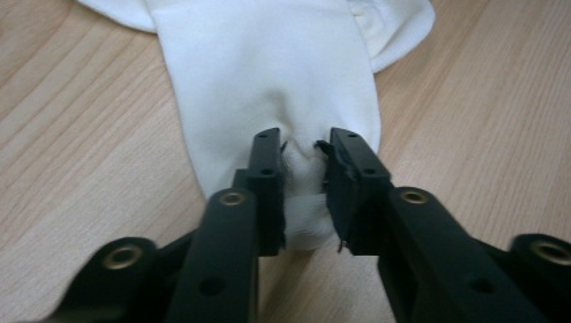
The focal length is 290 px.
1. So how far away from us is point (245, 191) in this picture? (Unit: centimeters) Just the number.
7.3
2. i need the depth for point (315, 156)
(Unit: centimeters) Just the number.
9.9
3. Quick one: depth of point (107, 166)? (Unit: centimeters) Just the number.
10.8
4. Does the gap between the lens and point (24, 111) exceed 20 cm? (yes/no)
No
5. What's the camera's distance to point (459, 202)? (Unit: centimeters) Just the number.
11.7
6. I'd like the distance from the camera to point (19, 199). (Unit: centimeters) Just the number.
10.1
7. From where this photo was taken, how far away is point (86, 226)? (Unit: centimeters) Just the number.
9.9
